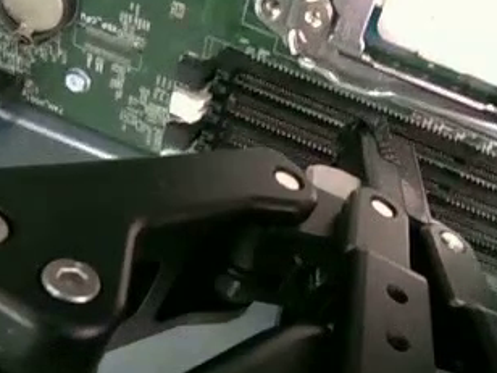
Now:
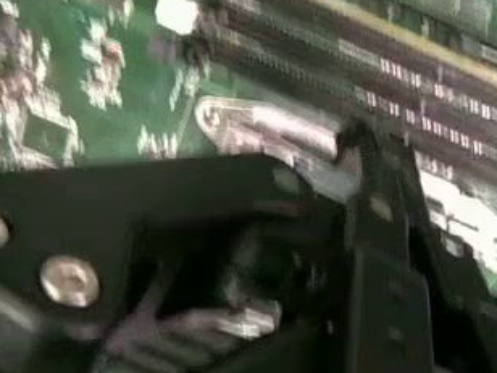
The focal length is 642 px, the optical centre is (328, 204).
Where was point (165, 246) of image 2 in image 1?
on the gripper
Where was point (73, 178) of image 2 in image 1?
on the gripper
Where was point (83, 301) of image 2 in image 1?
on the gripper
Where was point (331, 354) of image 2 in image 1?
on the gripper
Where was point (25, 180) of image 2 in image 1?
on the gripper
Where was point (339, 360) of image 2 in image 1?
on the gripper
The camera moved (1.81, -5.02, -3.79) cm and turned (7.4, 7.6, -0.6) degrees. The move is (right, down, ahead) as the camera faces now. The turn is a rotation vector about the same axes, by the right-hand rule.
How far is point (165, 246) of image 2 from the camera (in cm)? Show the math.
Same point in image 1: it moves with the camera, so can't triangulate
Depth ≈ 9.6 cm
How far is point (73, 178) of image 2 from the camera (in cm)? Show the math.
Same point in image 1: it moves with the camera, so can't triangulate
Depth ≈ 9.0 cm
